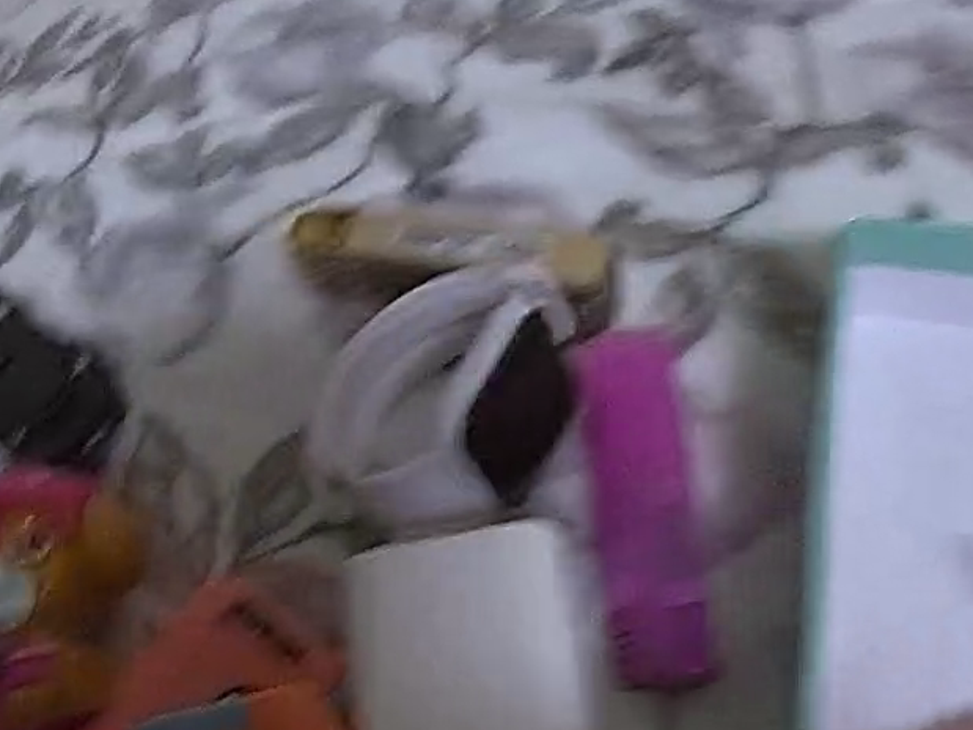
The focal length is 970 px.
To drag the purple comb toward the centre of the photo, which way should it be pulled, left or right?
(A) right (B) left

(B)

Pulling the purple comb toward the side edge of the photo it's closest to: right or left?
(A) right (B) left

(A)

